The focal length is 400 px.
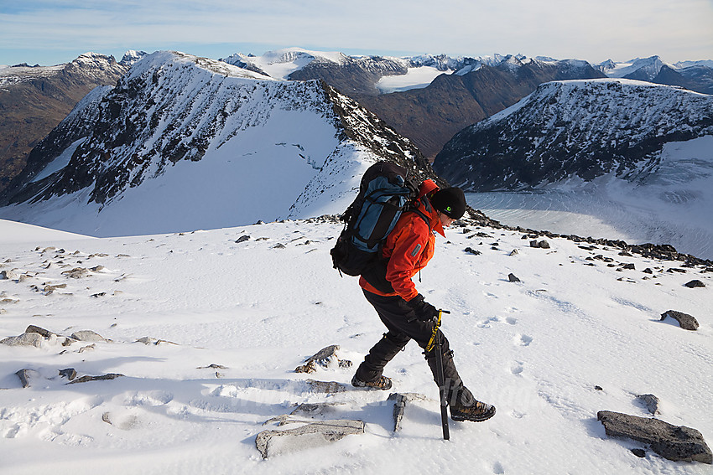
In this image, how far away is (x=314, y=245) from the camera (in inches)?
472

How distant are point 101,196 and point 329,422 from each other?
2450 inches

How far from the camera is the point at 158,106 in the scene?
192 ft

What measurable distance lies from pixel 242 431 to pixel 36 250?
1298 centimetres

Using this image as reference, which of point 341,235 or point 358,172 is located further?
point 358,172

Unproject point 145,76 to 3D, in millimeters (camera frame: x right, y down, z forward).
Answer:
(-34186, -26098, 64062)

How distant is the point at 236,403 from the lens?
3691 millimetres

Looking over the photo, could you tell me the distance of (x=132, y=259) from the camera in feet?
36.0

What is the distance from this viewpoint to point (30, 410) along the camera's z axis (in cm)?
313

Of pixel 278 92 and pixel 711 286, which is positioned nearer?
pixel 711 286

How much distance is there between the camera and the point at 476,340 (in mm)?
5699

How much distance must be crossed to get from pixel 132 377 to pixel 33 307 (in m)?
4.43

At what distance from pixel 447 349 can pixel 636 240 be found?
2164 inches

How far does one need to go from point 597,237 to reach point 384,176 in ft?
175

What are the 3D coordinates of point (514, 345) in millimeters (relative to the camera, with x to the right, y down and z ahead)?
(2225, 1523, 5562)

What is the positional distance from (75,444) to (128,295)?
5.46 metres

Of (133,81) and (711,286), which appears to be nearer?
(711,286)

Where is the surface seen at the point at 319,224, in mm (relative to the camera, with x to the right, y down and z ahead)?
(-1545, -555, 16359)

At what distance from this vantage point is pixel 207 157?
46.6 m

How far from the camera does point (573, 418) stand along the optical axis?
3.73 m

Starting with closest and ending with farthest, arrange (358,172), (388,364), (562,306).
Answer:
1. (388,364)
2. (562,306)
3. (358,172)

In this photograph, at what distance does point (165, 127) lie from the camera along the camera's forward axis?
55188 mm

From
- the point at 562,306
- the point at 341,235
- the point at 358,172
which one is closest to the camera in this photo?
the point at 341,235
